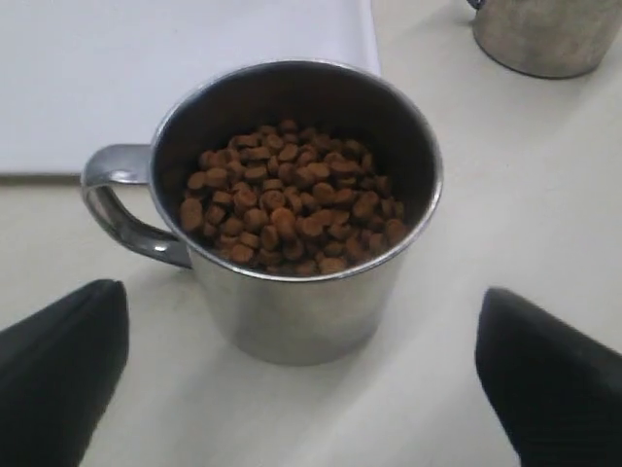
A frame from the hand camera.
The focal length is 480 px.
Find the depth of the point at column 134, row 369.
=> 7 in or so.
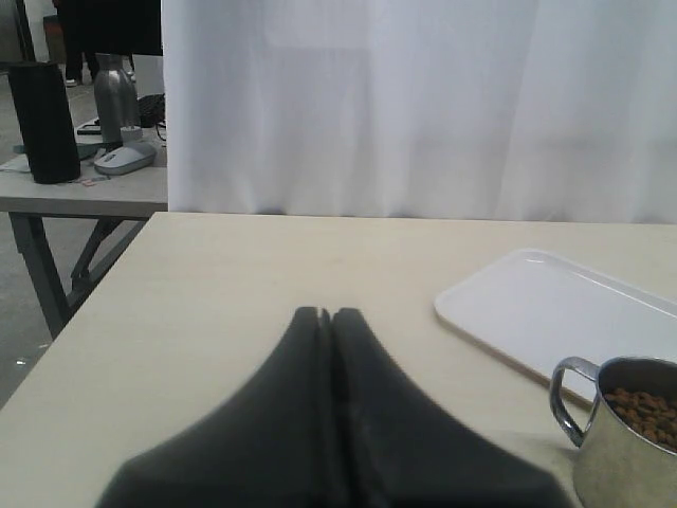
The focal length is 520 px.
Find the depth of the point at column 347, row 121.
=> 26 in or so.
